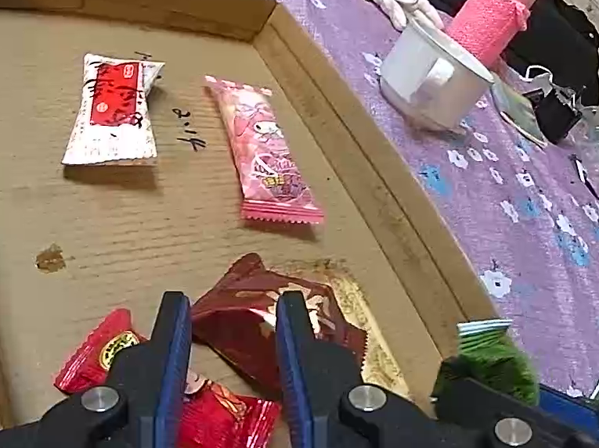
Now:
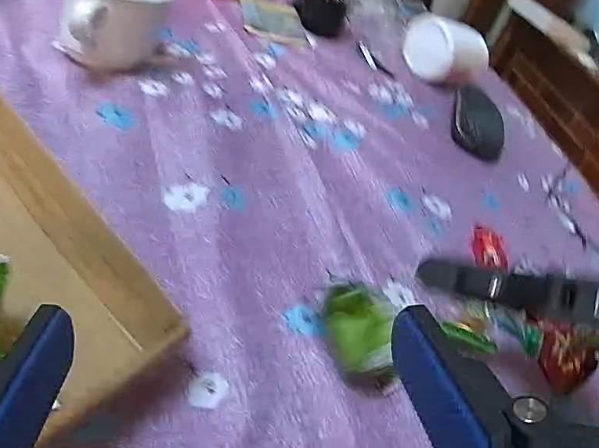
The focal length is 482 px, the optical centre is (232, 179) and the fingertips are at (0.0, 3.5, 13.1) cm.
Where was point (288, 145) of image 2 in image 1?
[549, 251]
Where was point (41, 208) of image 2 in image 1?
[413, 269]
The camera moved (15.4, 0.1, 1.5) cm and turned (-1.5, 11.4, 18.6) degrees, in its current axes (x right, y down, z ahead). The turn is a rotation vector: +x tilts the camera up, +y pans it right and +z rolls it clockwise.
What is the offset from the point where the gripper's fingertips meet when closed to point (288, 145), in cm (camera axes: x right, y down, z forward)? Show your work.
Same point in image 1: (549, 251)
Lens distortion: too large to triangulate
Depth by eye ≈ 36.4 cm
Right of the camera = (x - centre x) * depth / focal length = (288 - 232) * 36.4 / 482 = 4.2 cm
Down from the camera = (y - centre y) * depth / focal length = (145 - 179) * 36.4 / 482 = -2.6 cm
Offset = (right, down, depth) - fingertips = (4.2, -2.6, 36.4) - (0.0, 3.5, 13.1) = (4.2, -6.1, 23.3) cm
Between the fingers? no
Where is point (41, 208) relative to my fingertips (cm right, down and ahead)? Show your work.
Same point in image 1: (413, 269)
Lens distortion: too large to triangulate
Depth by eye ≈ 23.6 cm
Right of the camera ≈ -10.0 cm
Down from the camera ≈ 1.5 cm
Offset = (right, down, depth) - fingertips = (-10.0, 1.5, 23.6) - (0.0, 3.5, 13.1) = (-10.0, -2.0, 10.5) cm
Between the fingers? no
